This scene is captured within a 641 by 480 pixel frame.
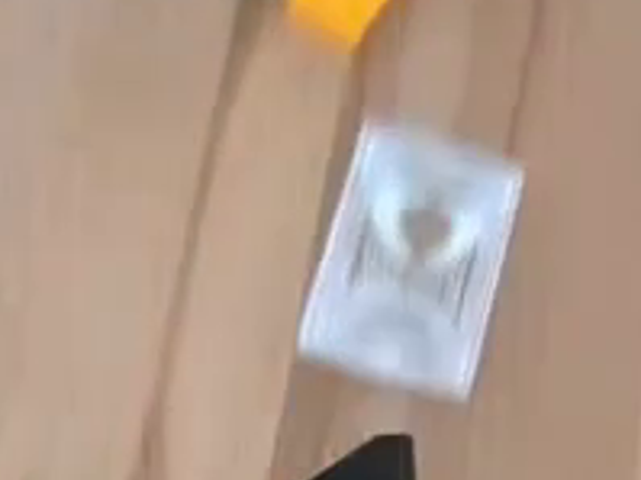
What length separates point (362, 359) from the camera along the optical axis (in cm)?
38.7

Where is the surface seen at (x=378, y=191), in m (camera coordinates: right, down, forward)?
(0.023, -0.018, 0.393)

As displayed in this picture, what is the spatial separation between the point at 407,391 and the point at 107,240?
123 millimetres

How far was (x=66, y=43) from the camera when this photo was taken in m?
0.418

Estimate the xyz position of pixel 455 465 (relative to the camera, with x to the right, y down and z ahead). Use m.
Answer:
(0.051, 0.085, 0.388)

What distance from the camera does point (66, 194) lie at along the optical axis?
0.403 metres

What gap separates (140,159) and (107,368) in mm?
79

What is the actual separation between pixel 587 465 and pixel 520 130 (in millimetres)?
138

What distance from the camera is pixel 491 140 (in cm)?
42.2

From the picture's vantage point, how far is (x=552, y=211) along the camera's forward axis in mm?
416

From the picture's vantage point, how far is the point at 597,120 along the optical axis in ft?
1.404

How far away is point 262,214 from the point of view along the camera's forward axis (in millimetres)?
407

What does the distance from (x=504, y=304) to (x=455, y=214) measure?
4.2 centimetres

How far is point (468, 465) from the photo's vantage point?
1.273 ft

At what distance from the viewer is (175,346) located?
0.392m

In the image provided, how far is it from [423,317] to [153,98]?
0.133m

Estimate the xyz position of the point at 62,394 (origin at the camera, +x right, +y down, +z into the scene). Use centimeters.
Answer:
(-8.8, 5.5, 38.5)

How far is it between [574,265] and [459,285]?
0.186ft
